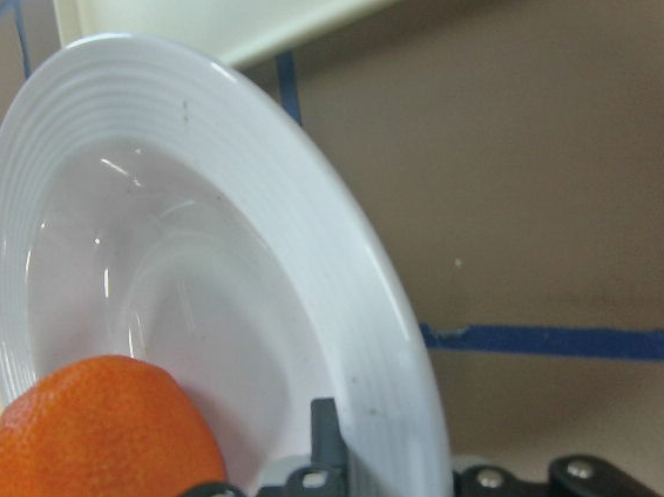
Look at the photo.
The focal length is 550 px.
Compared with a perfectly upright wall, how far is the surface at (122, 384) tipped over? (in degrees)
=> 3°
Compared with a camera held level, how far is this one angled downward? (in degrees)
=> 52°
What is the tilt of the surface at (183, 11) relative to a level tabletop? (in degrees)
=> 0°
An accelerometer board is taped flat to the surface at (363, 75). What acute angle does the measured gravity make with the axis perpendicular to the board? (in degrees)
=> 0°
